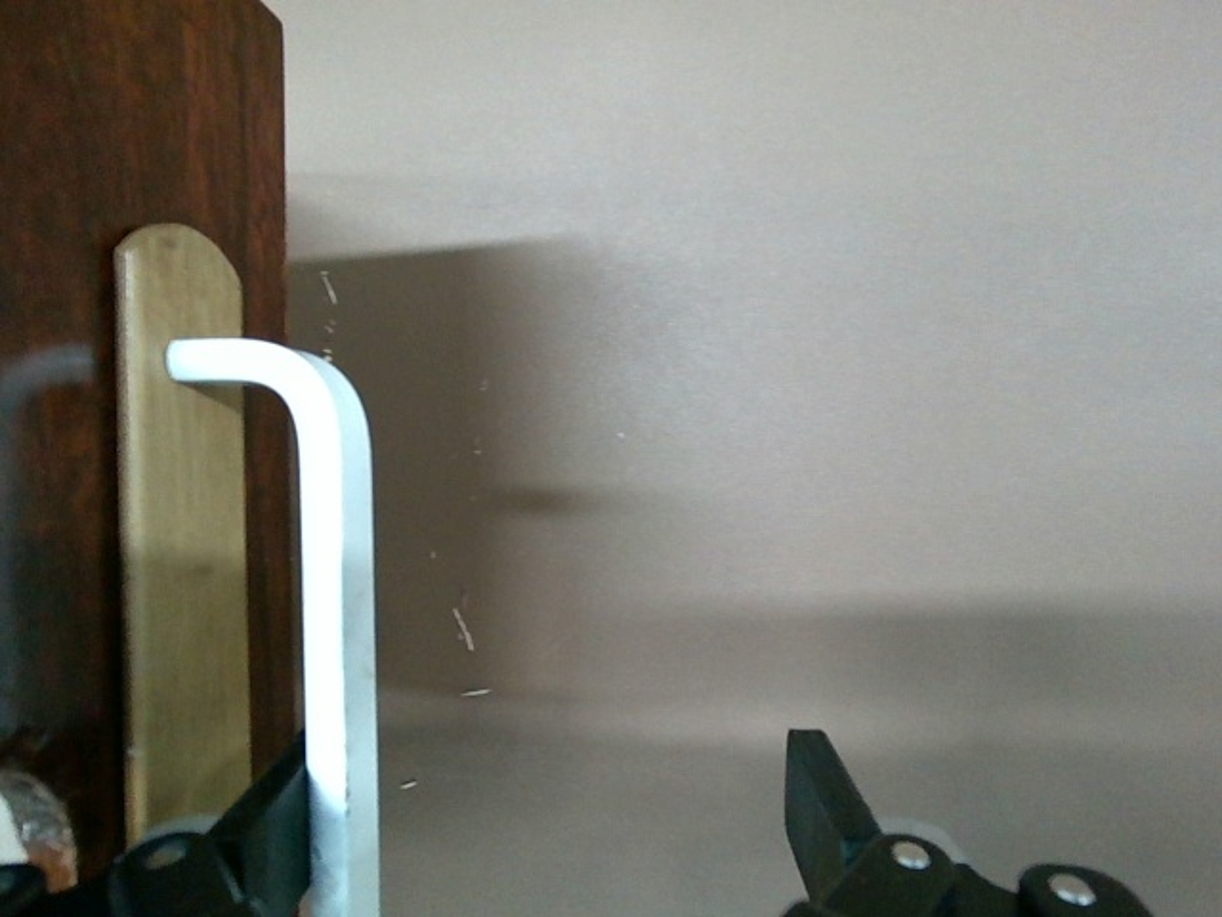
The pale brass-coloured plate at 180,291 width?
I'd put it at 2.3 centimeters.

The pale brass-coloured plate at 180,291 length?
Looks like 11.1 centimeters.

How far back from the lens is the pale brass-coloured plate at 180,291?
Maybe 14.0 centimeters.

distance from camera to the white handle at 319,396?
Close to 12.6 centimeters.

